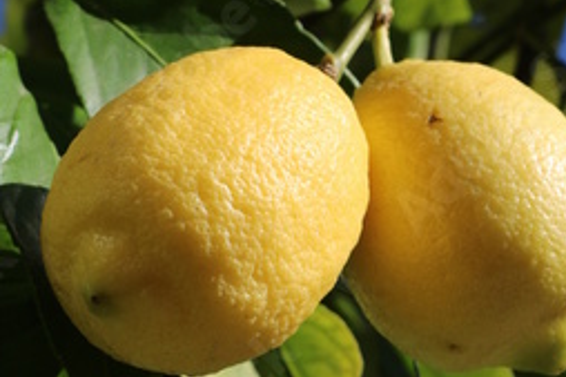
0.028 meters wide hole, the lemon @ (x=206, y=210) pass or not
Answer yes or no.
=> no
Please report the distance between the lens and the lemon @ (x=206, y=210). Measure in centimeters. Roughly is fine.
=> Roughly 41 centimeters.
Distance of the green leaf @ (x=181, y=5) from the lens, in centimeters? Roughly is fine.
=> Its depth is about 49 centimeters.
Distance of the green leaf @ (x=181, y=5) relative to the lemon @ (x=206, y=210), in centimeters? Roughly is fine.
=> I get 10 centimeters.
